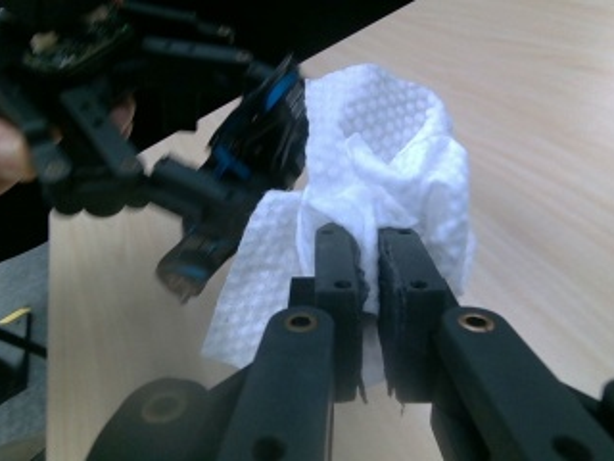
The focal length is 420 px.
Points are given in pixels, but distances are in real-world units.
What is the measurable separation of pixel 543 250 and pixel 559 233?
0.054 feet

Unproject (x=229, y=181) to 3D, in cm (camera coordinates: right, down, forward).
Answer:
(-3.1, -2.0, 17.1)

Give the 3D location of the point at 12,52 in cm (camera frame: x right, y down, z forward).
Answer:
(-10.8, -6.6, 15.8)

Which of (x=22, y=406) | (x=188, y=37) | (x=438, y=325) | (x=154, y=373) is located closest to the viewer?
(x=438, y=325)

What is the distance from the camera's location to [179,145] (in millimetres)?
479

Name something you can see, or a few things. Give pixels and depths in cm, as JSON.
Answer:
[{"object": "wipe", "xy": [380, 164], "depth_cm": 9.9}]

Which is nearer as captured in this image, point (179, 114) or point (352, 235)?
point (352, 235)

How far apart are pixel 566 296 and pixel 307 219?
0.621 feet

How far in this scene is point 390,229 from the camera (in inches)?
3.83

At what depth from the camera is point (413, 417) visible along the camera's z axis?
206mm

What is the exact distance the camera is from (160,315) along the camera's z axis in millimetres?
312

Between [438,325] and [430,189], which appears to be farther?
[430,189]

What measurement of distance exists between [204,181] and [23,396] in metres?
1.355

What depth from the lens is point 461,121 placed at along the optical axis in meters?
0.344

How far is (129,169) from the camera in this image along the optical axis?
0.472 ft

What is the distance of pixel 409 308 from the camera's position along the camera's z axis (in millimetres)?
71

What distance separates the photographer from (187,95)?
21.0 cm

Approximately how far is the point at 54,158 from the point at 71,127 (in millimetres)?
26
